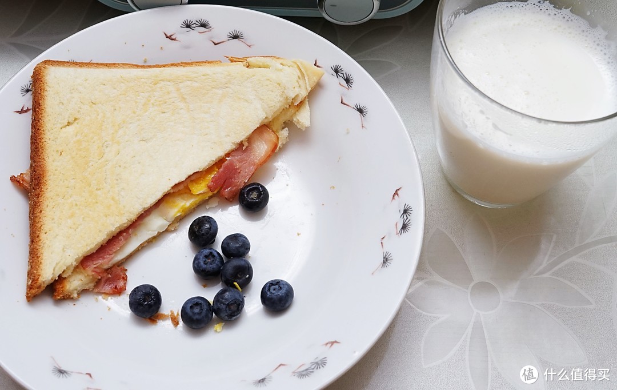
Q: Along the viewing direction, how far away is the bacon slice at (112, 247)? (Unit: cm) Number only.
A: 34.6
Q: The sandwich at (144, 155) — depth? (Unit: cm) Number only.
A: 35.4
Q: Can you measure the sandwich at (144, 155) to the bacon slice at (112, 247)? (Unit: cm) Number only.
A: 4.3
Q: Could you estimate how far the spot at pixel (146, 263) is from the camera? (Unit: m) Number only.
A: 0.349
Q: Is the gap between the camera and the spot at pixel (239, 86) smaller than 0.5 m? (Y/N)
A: Y
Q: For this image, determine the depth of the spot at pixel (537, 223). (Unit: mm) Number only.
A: 367
